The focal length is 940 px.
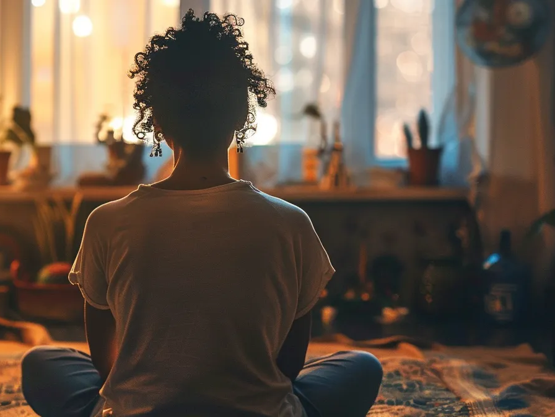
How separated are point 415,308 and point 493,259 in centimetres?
35

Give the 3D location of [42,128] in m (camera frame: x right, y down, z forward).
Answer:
(-0.94, -0.32, 3.72)

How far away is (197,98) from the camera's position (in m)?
1.19

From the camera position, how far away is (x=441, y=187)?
3716 mm

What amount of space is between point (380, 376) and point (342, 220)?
2.31 meters

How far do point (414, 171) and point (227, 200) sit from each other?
8.61 feet

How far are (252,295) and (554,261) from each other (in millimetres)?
2527

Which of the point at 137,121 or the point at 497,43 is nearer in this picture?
the point at 137,121

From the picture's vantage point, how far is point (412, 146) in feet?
12.1

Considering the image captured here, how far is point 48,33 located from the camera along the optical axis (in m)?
3.71

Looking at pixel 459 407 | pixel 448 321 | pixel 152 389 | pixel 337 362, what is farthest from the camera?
pixel 448 321

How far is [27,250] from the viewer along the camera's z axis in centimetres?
369

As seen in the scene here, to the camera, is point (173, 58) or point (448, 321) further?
point (448, 321)

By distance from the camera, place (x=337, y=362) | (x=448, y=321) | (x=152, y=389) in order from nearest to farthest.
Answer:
1. (x=152, y=389)
2. (x=337, y=362)
3. (x=448, y=321)

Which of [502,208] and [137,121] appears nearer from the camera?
[137,121]

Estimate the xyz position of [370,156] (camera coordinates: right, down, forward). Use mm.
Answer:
(367, -207, 3824)

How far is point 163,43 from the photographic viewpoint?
1217 mm

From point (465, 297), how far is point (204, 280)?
2.53m

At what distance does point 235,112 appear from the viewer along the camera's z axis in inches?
48.1

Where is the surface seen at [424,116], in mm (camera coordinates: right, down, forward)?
(547, -345, 3605)

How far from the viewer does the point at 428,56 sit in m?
3.85

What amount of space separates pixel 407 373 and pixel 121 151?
162cm

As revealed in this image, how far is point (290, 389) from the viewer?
4.09ft
